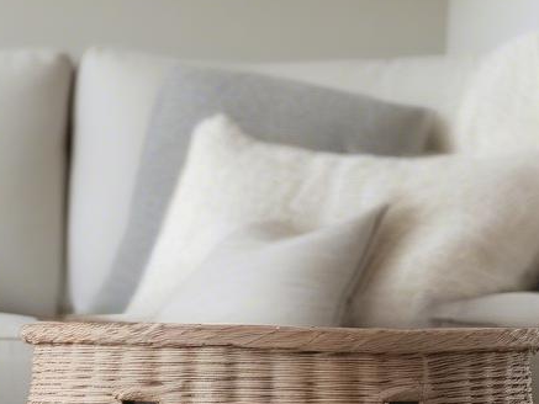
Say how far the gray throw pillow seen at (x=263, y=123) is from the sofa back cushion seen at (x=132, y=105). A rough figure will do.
0.3 m
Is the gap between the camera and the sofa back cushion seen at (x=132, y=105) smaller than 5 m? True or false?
True
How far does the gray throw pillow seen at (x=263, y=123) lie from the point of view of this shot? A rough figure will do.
3.3 m
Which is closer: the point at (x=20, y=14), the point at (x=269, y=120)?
The point at (x=269, y=120)
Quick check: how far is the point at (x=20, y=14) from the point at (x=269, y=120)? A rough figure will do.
0.8 m
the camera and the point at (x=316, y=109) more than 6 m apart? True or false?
False
